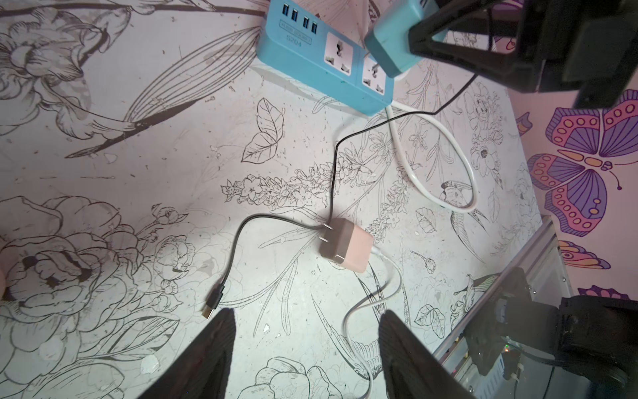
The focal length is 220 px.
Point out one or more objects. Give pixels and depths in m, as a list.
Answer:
- pink charger (345, 245): 0.219 m
- free plug (212, 300): 0.181 m

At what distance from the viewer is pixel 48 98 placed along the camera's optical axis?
0.151 metres

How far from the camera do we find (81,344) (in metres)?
0.148

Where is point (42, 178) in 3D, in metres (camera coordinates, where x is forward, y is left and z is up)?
(0.147, 0.175, 0.011)

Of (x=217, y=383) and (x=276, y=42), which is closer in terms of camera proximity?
(x=217, y=383)

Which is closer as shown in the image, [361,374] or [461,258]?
[361,374]

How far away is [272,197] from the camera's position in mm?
218

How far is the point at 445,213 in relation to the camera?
0.343 meters

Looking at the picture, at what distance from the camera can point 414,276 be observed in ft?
0.980

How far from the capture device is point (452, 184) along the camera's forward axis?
359 millimetres

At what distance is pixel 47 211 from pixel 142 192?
53 millimetres

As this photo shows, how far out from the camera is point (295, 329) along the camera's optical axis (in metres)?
0.216

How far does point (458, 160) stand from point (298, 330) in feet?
1.152

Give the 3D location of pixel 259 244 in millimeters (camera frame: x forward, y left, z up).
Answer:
(208, 46, -43)

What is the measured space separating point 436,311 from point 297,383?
21.4cm

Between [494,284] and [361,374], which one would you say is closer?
[361,374]

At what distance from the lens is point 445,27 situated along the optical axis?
0.141m

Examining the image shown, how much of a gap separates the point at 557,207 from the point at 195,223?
73.4 centimetres
